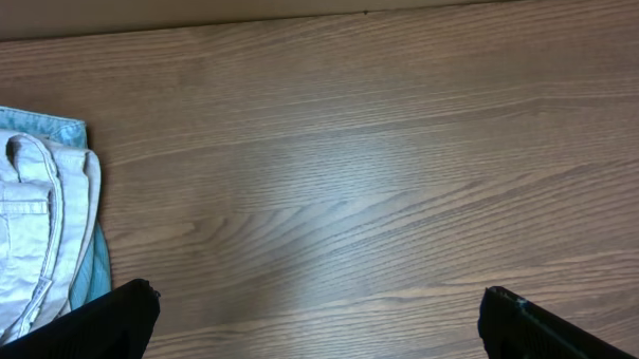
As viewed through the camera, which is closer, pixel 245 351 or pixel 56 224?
pixel 56 224

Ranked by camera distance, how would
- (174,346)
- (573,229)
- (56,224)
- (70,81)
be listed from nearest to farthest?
(56,224) < (174,346) < (70,81) < (573,229)

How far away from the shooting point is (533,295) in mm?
443

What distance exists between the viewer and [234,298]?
1.322 ft

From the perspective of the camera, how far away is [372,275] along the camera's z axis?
42.4cm

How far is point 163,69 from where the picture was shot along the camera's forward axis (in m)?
0.43

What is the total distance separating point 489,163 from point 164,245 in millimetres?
428

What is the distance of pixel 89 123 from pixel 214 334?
0.29m

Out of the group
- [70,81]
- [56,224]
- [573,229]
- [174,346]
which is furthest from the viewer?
[573,229]

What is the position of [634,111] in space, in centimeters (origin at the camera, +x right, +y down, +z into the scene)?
(46.3, -10.0, 50.1)

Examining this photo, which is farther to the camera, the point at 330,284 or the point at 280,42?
the point at 280,42

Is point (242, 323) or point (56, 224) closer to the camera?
point (56, 224)

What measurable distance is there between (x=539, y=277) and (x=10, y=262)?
23.55 inches

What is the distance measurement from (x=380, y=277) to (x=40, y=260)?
0.36 metres

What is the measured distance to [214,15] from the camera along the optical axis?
430 millimetres

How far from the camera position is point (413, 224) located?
439 mm

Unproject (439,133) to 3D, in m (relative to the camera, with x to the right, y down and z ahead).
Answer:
(0.161, -0.062, 0.462)

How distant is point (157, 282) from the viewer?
396 mm

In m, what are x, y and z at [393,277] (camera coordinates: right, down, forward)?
(0.091, 0.121, 0.427)

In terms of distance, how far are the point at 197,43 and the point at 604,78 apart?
0.58 metres

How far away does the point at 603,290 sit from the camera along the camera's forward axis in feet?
1.49

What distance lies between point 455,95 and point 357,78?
139 millimetres

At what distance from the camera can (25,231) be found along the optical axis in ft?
1.07
